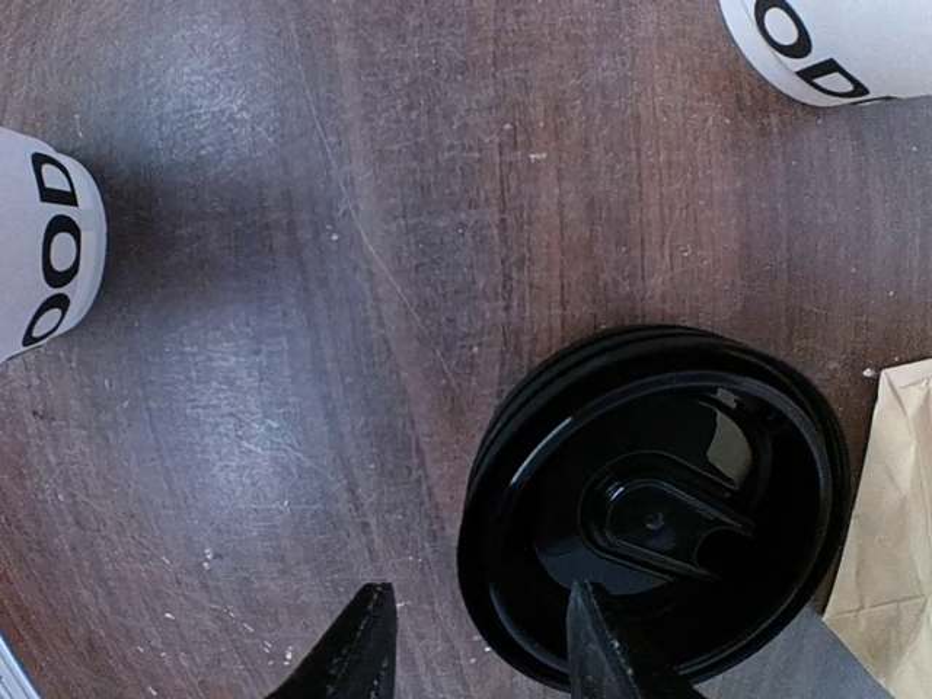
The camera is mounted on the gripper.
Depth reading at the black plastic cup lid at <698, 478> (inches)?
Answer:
~4.1 in.
